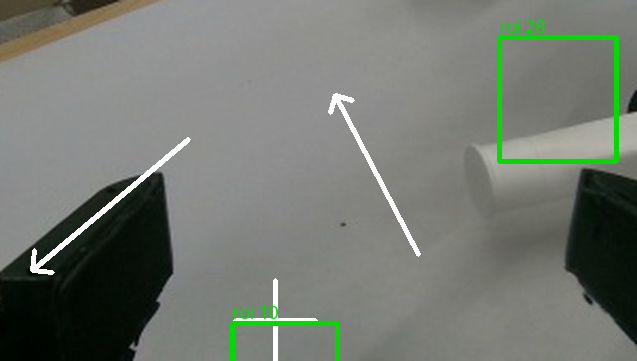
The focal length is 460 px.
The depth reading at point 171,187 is twenty-three centimetres.
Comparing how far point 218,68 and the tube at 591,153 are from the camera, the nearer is the tube at 591,153.
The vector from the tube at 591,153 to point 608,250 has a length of nine centimetres.
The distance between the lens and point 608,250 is eight centimetres.
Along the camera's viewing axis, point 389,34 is thirty-one centimetres out.
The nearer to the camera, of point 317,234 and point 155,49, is point 317,234.
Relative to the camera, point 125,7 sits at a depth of forty-five centimetres.
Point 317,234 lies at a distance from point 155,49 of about twenty-two centimetres.
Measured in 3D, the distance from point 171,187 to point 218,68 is eleven centimetres.
